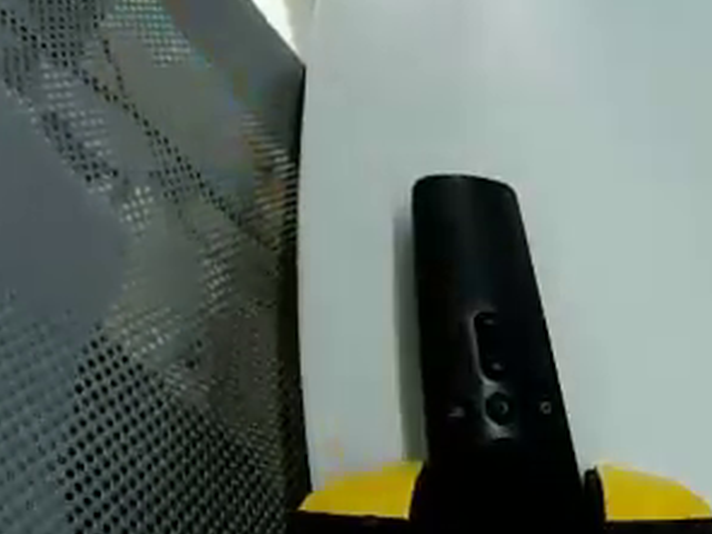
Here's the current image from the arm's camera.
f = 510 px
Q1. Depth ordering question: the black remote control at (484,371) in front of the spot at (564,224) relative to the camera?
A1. Yes

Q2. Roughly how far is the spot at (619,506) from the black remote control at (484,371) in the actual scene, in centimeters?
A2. About 4.6cm

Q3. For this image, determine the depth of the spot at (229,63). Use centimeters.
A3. About 22.1cm

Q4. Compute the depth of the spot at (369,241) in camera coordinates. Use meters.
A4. About 0.181m

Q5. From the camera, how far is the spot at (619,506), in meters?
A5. About 0.081m

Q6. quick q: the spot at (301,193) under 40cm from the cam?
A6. Yes

